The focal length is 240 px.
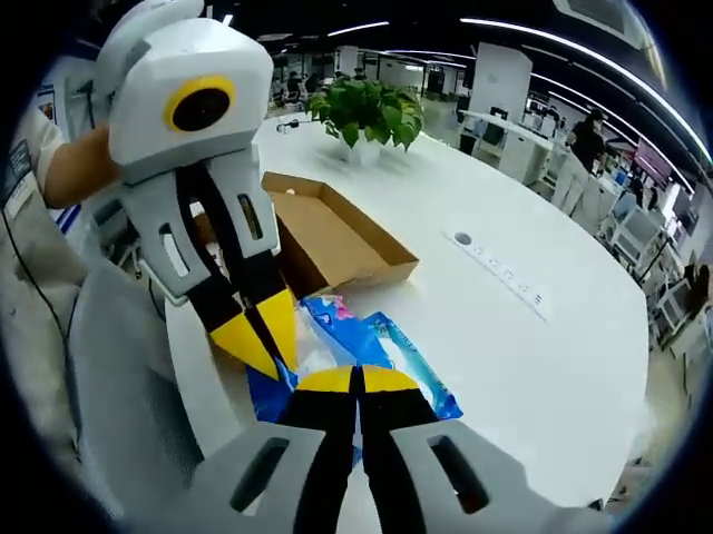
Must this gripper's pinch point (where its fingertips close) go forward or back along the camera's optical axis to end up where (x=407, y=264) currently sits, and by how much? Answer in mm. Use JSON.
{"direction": "forward", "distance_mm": 200}

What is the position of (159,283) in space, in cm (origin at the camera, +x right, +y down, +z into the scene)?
(-9.2, 0.9, 8.1)

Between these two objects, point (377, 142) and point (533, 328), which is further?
point (377, 142)

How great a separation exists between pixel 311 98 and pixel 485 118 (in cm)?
308.2

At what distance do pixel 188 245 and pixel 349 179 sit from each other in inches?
23.86

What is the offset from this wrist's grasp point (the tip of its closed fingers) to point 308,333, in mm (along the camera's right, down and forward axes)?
(-43, -11, 15)

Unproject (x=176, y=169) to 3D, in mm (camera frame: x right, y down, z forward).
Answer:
(-91, -47, 85)

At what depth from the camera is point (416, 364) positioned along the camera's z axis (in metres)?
0.251

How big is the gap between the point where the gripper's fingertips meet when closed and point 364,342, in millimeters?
18

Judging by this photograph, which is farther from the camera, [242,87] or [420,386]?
[420,386]

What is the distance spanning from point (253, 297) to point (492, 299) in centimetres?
38.9

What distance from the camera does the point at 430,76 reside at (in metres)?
4.321

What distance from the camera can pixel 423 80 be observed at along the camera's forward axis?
4494 mm

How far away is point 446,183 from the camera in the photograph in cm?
66.5

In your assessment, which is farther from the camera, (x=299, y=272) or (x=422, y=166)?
(x=422, y=166)

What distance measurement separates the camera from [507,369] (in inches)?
10.68

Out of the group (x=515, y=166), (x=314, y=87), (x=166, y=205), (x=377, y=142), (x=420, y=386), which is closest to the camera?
(x=166, y=205)

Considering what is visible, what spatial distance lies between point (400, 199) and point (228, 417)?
22.65 inches

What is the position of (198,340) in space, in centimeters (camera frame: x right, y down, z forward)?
(-24.6, 12.1, 28.9)

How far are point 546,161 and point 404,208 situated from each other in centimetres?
292.8

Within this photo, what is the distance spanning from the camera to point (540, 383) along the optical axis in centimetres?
24.7

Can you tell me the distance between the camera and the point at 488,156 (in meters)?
3.274

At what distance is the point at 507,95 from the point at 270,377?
19.139 feet

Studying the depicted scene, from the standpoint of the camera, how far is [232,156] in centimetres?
10.5

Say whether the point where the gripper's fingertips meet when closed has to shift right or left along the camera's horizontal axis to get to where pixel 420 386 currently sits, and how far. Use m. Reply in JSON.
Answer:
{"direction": "right", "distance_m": 0.060}

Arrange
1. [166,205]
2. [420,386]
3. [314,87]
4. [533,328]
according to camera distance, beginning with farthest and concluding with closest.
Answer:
[314,87], [533,328], [420,386], [166,205]

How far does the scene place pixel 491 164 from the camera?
3.056 metres
